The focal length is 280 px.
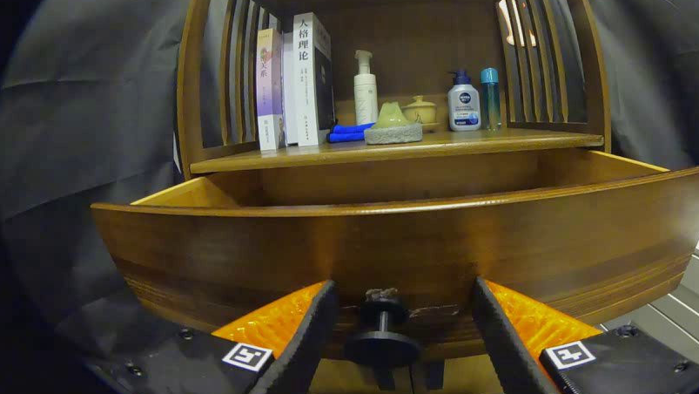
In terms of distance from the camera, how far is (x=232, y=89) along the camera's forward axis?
44.7cm

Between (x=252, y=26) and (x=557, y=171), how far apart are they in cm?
60.9

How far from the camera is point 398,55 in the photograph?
558 millimetres

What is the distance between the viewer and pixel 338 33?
0.564 m

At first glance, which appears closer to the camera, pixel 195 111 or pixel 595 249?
pixel 595 249

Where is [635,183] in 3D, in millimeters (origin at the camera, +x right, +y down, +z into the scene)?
(157, -4, 99)

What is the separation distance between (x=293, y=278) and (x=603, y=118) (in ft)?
1.185

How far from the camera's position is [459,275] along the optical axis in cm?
13.5

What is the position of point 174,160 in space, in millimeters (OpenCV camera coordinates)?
(-612, -121, 841)

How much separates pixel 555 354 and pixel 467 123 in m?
0.514

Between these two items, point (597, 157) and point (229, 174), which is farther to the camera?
point (229, 174)

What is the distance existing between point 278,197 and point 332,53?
1.298ft

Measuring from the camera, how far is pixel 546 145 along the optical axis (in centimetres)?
24.4

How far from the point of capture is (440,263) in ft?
0.439

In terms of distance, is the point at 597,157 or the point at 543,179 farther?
the point at 543,179

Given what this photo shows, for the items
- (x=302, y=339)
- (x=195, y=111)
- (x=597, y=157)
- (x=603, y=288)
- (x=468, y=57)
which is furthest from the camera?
(x=468, y=57)

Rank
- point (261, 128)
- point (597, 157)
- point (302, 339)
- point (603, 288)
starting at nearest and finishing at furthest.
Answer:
point (302, 339) < point (603, 288) < point (597, 157) < point (261, 128)

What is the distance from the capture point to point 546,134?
286 mm

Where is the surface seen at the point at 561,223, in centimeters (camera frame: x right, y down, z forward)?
(10.6, 1.8, 11.6)

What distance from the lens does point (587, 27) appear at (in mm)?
190

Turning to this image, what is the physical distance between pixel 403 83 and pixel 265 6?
0.383 m

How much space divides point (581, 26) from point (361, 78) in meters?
0.394

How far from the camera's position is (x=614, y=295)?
123 mm
